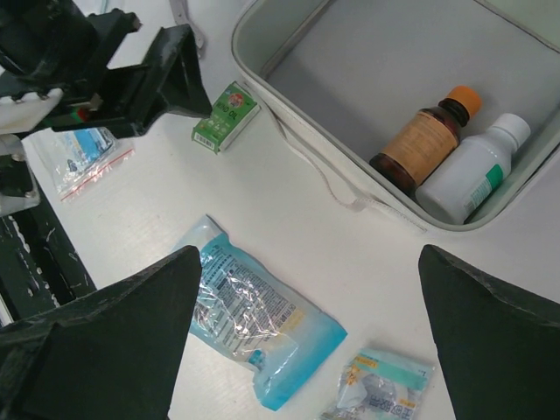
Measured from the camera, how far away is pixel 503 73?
0.325m

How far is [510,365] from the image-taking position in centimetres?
7.7

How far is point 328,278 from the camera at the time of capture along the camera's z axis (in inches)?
13.28

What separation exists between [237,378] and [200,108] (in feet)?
0.774

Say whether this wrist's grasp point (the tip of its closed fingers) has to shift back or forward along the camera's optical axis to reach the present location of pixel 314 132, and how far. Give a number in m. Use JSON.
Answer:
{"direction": "forward", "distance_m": 0.125}

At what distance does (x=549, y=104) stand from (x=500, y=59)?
0.060 meters

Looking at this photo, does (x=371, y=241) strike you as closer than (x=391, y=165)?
No

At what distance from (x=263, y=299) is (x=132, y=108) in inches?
7.42

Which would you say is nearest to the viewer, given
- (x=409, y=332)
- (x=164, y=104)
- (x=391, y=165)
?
(x=164, y=104)

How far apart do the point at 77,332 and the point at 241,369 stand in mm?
293

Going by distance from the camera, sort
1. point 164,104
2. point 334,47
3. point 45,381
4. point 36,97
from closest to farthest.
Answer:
point 45,381
point 36,97
point 164,104
point 334,47

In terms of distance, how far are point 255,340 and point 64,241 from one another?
0.228 metres

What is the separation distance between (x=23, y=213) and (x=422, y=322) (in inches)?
16.48

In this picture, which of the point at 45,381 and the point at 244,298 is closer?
the point at 45,381

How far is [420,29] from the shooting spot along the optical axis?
349 millimetres

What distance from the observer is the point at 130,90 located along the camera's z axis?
0.762 ft

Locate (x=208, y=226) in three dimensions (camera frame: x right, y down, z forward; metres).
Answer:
(-0.067, 0.015, 0.365)

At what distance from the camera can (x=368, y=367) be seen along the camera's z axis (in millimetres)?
305

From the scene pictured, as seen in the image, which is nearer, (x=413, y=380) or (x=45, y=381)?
(x=45, y=381)

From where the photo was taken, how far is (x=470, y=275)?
10.3cm

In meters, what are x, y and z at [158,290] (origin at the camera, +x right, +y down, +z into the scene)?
(-0.034, 0.023, 0.111)

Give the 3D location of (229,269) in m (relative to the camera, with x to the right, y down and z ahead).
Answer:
(-0.044, 0.053, 0.344)

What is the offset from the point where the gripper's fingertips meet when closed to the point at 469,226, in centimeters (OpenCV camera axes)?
(11.7, -0.6, 9.5)

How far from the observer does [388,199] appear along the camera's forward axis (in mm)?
269

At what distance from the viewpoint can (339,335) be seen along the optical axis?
0.325 m

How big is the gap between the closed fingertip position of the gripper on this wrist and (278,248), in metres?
0.204

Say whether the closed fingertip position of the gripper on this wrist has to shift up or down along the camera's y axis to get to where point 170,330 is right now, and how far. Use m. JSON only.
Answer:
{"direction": "down", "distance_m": 0.020}
